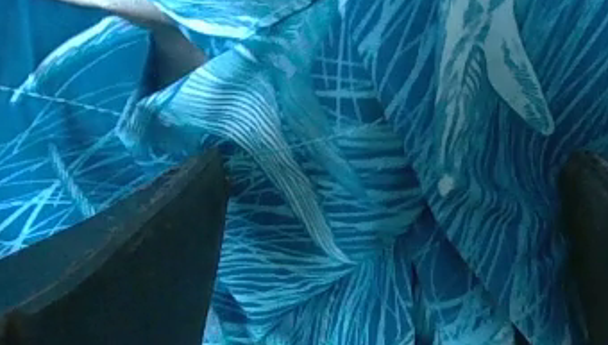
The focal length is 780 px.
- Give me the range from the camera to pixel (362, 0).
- Approx. 10.7 centimetres
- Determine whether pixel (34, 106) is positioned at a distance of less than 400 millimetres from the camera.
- Yes
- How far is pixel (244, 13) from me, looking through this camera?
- Approx. 12.7 centimetres
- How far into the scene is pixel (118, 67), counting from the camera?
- Approx. 16.1 centimetres
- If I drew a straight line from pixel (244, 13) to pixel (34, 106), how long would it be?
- Approx. 5.7 centimetres
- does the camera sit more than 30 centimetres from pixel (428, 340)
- No
